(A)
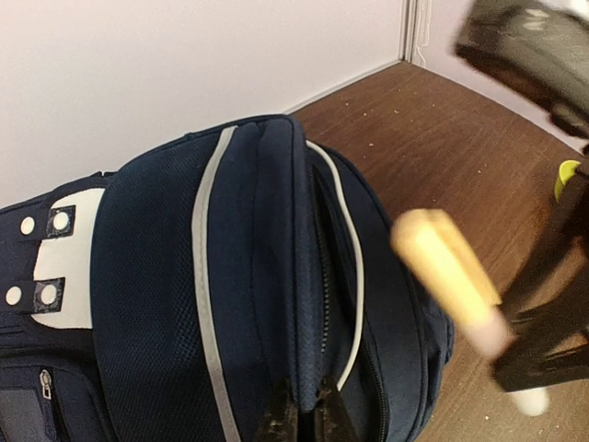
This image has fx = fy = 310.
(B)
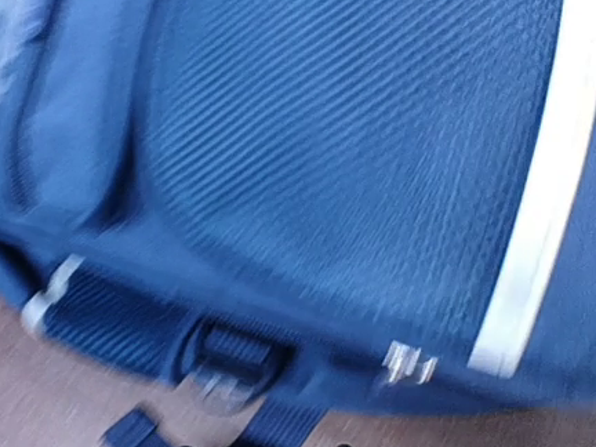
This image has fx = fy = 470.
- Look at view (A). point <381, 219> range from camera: 19.6 cm
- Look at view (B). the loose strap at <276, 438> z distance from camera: 18.7 cm
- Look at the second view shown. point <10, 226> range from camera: 15.4 cm
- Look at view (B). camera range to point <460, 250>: 9.1 cm
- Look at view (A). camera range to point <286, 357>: 8.1 cm
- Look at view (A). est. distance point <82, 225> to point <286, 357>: 19.7 cm
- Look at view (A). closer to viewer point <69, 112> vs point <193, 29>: point <69, 112>
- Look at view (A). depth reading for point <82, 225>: 19.0 cm
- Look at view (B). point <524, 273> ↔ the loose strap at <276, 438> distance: 14.1 cm
